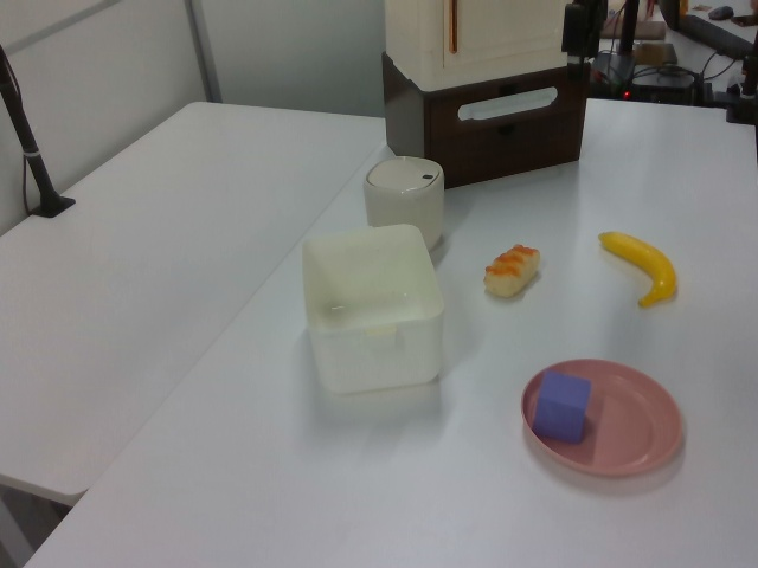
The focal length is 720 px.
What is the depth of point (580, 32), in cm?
92.7
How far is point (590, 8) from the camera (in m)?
0.943
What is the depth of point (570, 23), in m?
0.929
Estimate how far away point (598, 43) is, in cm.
103.7
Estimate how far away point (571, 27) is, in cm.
92.9
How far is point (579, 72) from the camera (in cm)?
97.9
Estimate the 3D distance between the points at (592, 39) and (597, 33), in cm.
1.1
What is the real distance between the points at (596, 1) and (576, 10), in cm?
6.8
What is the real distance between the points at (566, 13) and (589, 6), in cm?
3.8
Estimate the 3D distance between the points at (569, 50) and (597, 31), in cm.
11.9
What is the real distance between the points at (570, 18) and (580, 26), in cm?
1.7
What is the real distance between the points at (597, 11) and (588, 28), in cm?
2.5
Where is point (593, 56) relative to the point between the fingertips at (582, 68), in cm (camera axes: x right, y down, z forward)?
2.5, -2.5, 2.7
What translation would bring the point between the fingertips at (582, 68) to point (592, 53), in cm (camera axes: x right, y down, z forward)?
2.3, -2.8, 2.6
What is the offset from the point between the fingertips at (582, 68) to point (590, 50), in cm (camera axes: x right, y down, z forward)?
1.9, -3.3, 2.4
